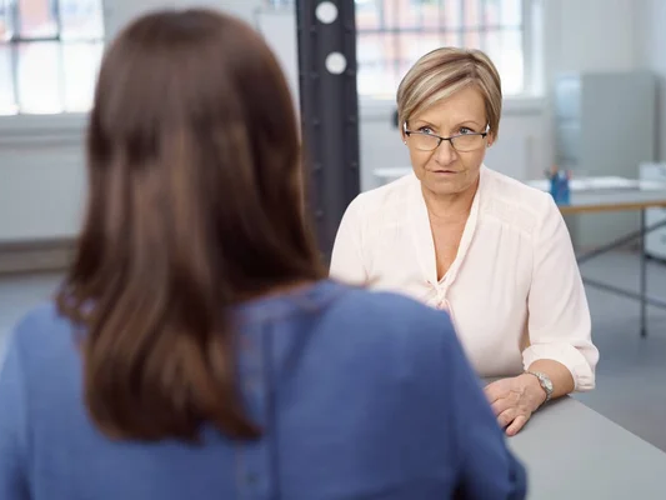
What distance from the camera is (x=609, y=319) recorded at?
605 cm

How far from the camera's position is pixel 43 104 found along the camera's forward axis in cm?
836

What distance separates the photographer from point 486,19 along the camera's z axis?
890cm

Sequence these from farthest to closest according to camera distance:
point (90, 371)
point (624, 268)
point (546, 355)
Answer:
point (624, 268) > point (546, 355) > point (90, 371)

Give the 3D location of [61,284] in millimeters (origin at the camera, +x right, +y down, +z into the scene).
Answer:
(-239, 30, 953)

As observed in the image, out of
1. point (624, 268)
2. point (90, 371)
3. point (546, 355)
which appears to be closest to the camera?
point (90, 371)

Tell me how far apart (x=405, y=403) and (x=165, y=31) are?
378 millimetres

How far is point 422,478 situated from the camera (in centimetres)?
97

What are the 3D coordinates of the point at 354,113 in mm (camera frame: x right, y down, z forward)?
(74, -477, 3782)

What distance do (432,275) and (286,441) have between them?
1.30m

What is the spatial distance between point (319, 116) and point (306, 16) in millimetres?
343

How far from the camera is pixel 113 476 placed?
36.4 inches

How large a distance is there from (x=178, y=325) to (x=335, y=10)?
2.94 metres

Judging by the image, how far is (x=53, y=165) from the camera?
8094 mm

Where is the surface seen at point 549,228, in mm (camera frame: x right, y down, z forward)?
(432, -44, 2171)

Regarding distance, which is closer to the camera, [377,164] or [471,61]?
[471,61]

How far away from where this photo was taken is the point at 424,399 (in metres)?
0.96

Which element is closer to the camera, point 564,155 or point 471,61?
point 471,61

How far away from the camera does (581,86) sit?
26.7 ft

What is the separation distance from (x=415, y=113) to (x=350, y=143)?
1556 mm

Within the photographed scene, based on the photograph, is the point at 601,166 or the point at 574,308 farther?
the point at 601,166

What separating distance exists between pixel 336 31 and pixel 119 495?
2.93m

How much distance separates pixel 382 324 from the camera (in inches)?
36.6
